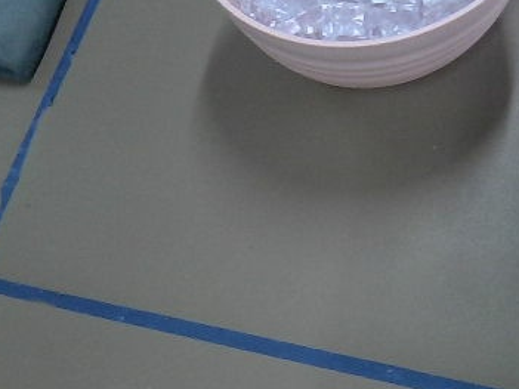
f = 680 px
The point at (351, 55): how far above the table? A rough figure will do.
Its height is 3 inches.

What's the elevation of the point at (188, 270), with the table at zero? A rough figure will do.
Its height is 0 inches.

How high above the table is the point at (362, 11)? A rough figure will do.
Its height is 2 inches.

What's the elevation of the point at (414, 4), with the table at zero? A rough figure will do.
Its height is 2 inches.

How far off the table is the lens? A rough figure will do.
It's 15 inches up.

